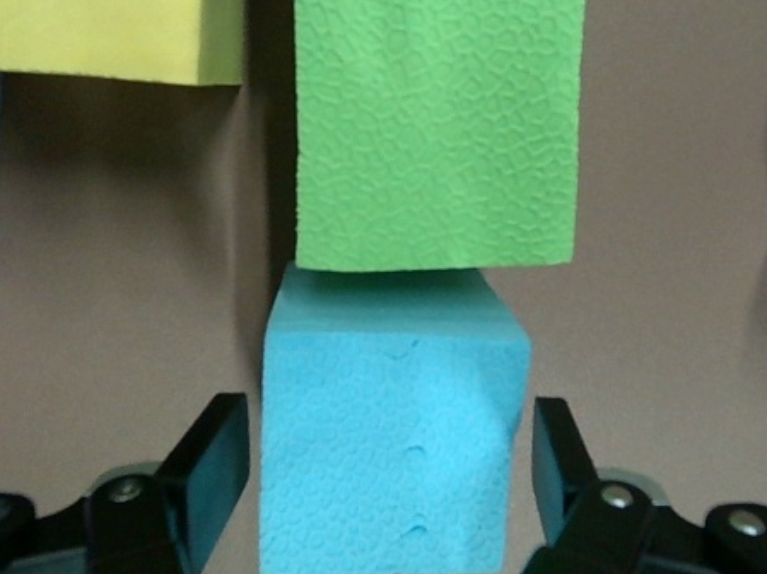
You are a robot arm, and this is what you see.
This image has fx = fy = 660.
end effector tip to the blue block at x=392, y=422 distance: 1.4 inches.
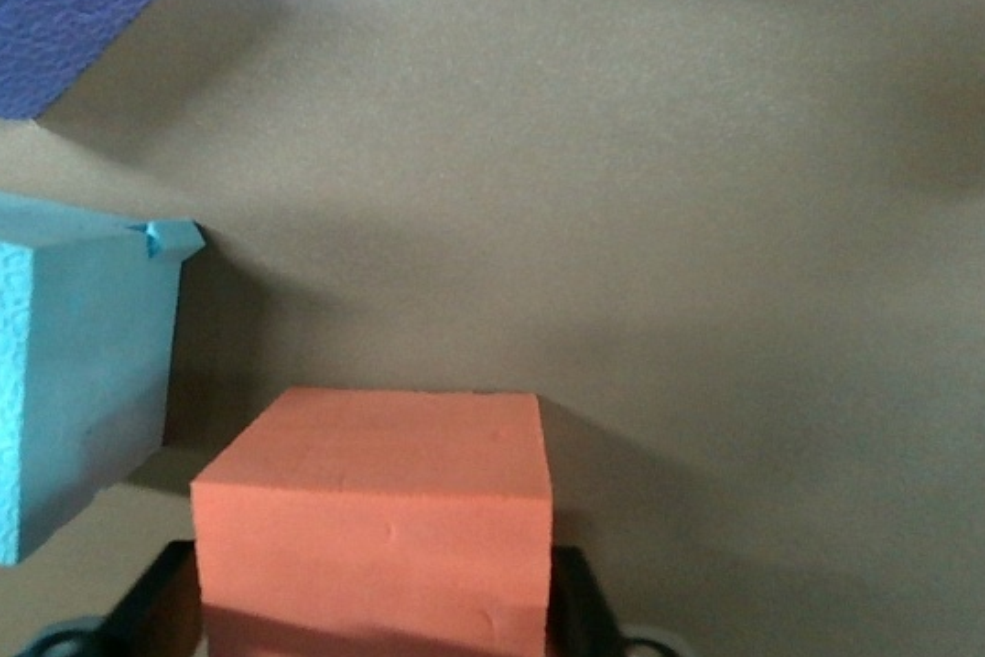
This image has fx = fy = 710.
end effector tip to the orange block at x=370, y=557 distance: 2.1 inches.
